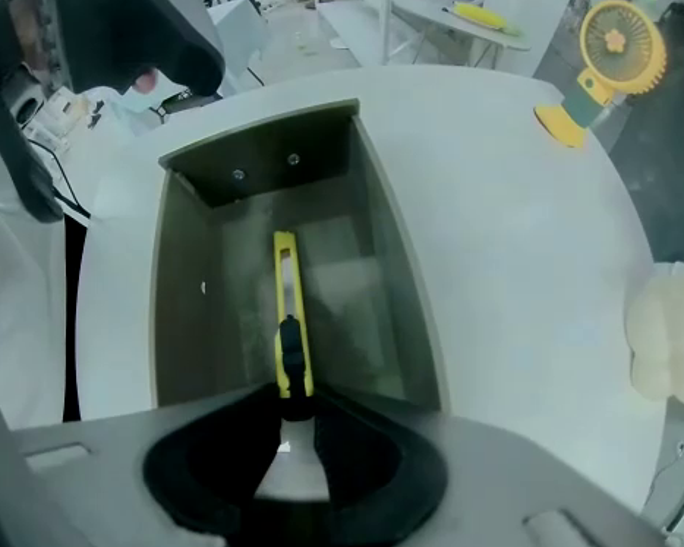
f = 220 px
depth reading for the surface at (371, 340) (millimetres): 113
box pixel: (180, 313)
